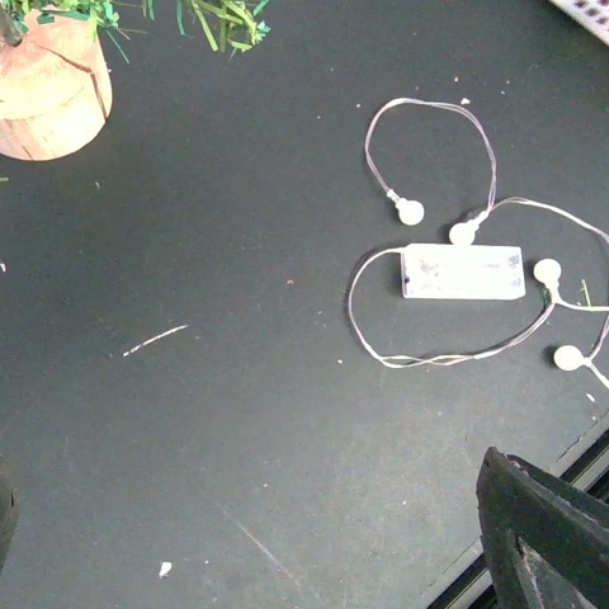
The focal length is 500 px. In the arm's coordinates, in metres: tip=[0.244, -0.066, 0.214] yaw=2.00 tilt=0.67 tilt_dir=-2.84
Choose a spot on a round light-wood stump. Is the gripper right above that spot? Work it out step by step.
Round light-wood stump: at (51, 89)
Where the gripper would land: (217, 438)
Offset right in the picture: about -0.097 m
Offset up in the picture: about 0.186 m
Picture right, in the arm's axes = (cos(yaw), sin(yaw)) = (cos(2.00), sin(2.00)) = (-0.416, 0.909)
Picture up, in the arm's axes = (-sin(yaw), cos(yaw)) = (-0.909, -0.416)
Move = offset right * picture right + offset up * picture up = -0.097 * (-0.416, 0.909) + 0.186 * (-0.909, -0.416) = (-0.129, -0.166) m
New position = tip + move = (0.244, -0.066) + (-0.129, -0.166) = (0.115, -0.232) m
Length of the move = sqrt((-0.129)^2 + (-0.166)^2) = 0.210 m
Lined up (within 0.02 m)? 0.210 >= 0.02, so no
